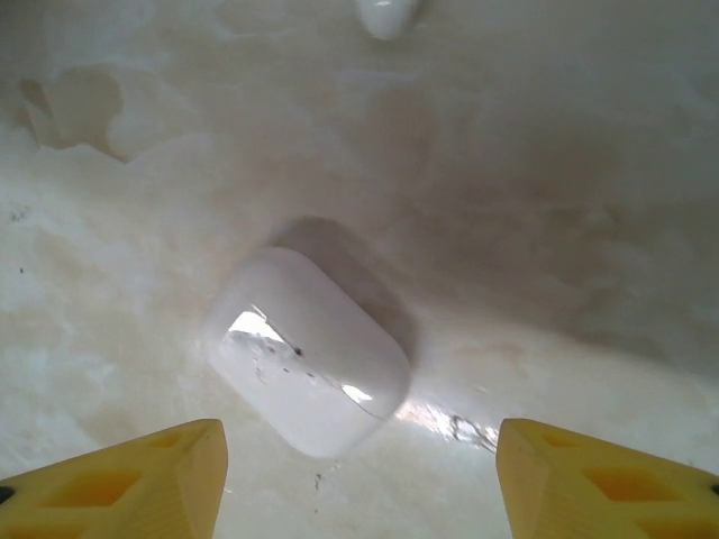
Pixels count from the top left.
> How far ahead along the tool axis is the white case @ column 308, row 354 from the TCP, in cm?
2.6 cm
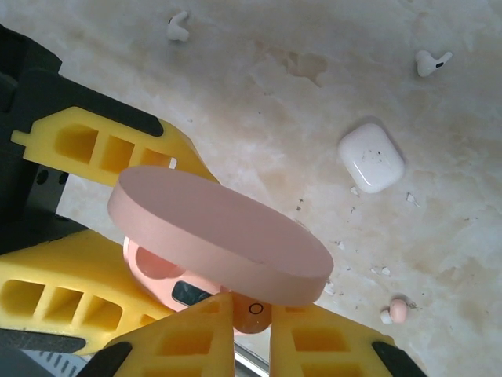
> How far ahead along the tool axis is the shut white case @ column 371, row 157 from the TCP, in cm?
18.9 cm
